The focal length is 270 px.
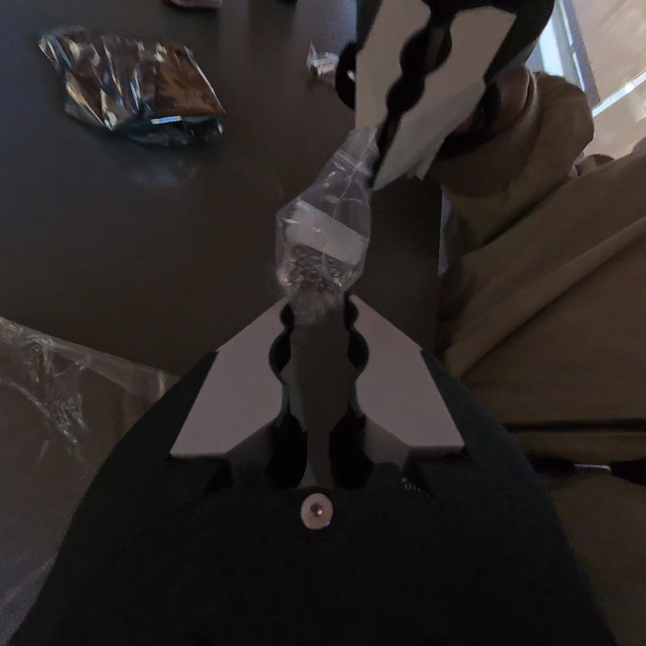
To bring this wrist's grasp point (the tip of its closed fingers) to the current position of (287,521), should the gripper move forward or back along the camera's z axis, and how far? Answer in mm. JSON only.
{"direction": "back", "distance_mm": 104}

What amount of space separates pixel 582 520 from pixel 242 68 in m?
0.387

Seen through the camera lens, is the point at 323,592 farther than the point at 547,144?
No

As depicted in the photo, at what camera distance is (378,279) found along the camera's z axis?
0.218 m

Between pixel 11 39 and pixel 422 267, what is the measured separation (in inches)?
12.12

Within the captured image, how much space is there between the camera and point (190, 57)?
18.1cm

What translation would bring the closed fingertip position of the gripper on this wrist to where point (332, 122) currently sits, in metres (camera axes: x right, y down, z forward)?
(0.009, -0.169, 0.095)

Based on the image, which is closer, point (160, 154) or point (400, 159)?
point (400, 159)

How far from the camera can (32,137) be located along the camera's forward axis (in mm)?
149

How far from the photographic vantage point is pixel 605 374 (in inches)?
6.31

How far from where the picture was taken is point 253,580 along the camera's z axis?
1.64 inches

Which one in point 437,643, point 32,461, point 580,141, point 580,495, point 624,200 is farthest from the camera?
point 580,141

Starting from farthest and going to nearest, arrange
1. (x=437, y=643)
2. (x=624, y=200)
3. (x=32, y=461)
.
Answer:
(x=624, y=200)
(x=32, y=461)
(x=437, y=643)

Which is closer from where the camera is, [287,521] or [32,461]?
[287,521]

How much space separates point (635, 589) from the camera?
126mm

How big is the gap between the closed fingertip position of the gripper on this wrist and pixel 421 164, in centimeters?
9.5

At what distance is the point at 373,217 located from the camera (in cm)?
23.5

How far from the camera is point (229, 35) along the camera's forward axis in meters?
0.228

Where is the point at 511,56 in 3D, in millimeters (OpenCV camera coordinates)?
(82, -116, 118)

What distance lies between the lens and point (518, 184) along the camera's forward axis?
0.734ft

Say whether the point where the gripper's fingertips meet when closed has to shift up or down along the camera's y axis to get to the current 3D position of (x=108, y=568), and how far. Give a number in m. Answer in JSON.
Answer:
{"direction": "down", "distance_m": 0.053}

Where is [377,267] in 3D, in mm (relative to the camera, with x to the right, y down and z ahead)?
(44, -45, 221)

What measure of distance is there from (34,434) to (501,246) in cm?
31.7

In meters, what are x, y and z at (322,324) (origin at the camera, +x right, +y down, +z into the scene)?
(-0.001, 0.001, 0.188)

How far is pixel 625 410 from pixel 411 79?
0.699ft

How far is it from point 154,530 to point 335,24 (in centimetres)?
43.4

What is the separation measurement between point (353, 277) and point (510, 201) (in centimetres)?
19.7
